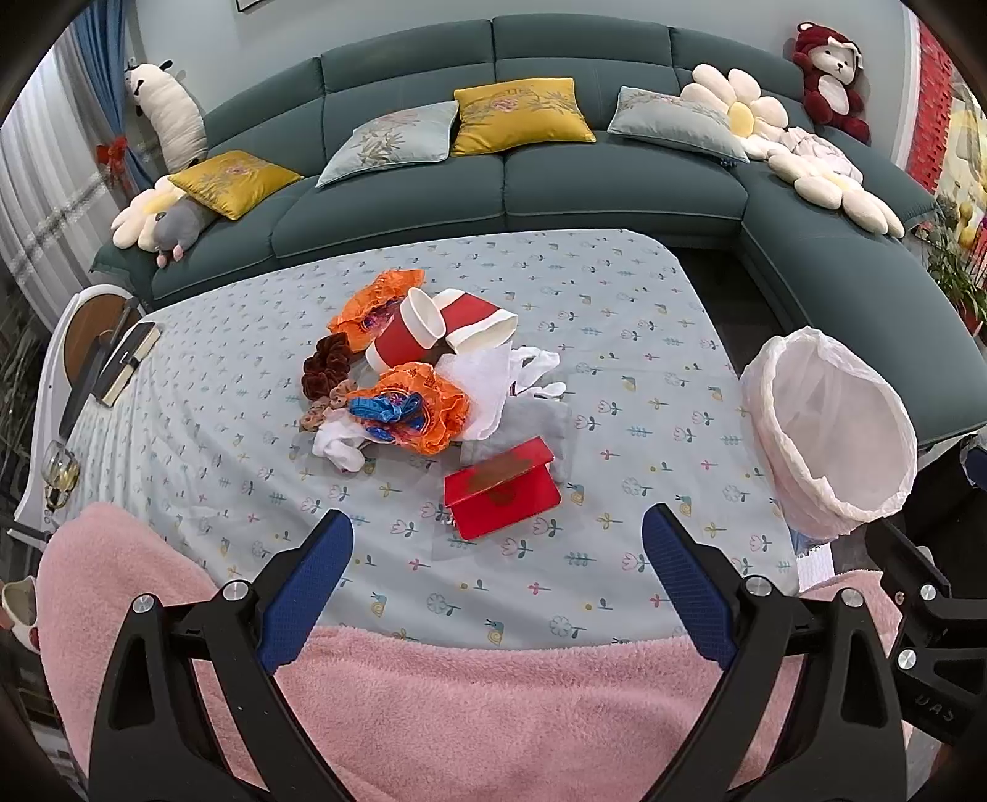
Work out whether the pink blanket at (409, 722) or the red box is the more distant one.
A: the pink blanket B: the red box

B

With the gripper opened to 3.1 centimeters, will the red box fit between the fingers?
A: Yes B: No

B

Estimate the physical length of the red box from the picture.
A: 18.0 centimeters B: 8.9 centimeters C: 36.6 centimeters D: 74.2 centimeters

B

